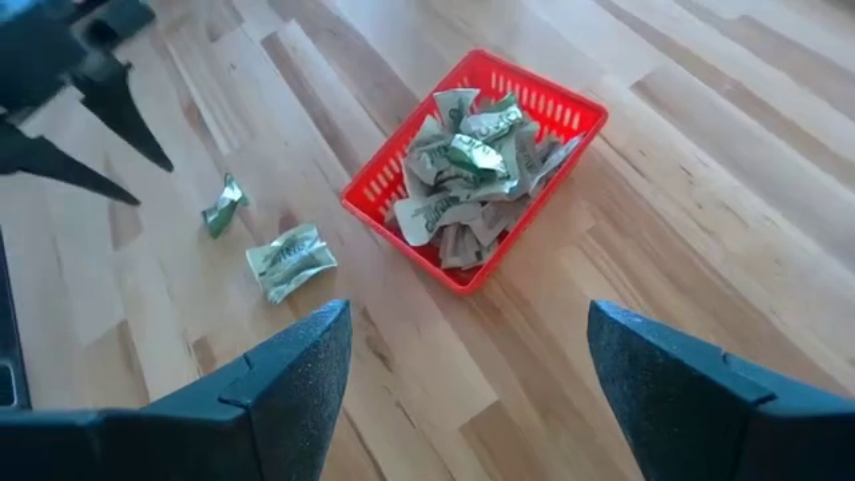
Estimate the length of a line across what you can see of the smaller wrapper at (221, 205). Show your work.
Actual size ≈ 4.4 cm
Endpoints: (205, 224), (238, 186)
Size in the image = √((238 - 205)² + (224 - 186)²) = 50 px
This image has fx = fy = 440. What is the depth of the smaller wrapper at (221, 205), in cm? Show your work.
Distance = focal length · actual size / size in the image = 440 · 4.4 / 50 = 38.7 cm
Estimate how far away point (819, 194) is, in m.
0.29
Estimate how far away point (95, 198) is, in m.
0.42
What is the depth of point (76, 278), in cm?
38.8
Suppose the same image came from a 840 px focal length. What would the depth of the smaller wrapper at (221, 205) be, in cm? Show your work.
Distance = focal length · actual size / size in the image = 840 · 4.4 / 50 = 73.9 cm
